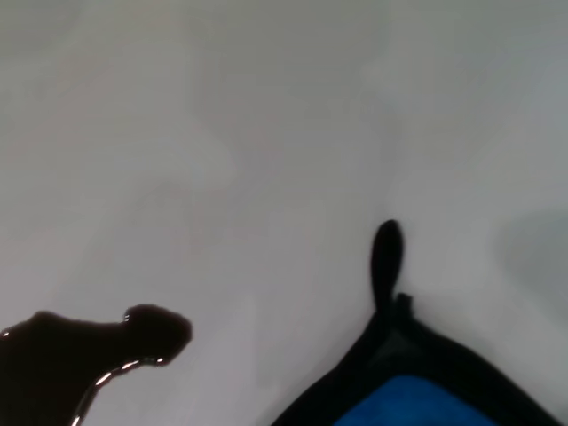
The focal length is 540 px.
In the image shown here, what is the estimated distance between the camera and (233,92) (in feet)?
1.036

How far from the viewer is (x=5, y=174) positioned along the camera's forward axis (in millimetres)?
296

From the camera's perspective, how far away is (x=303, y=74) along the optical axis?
0.318m

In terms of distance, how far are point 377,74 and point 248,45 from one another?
0.079 m

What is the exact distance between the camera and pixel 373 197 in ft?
0.981

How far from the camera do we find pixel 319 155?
12.05 inches

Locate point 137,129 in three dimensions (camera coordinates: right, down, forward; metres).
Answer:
(-0.088, -0.049, 0.310)

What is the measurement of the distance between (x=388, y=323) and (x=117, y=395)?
0.140 m

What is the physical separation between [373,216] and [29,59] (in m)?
0.226

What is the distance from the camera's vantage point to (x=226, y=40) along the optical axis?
0.325 m

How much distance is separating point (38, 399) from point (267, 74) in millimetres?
212

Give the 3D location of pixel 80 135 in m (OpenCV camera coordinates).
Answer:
(-0.119, -0.045, 0.308)

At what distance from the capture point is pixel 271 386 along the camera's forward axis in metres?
0.268

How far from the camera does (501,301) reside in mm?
281

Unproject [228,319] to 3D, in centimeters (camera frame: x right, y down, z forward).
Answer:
(-3.2, 5.5, 27.9)

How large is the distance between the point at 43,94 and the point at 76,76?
22 mm

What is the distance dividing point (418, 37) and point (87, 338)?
0.250 metres

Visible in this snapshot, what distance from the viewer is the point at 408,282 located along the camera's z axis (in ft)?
0.934
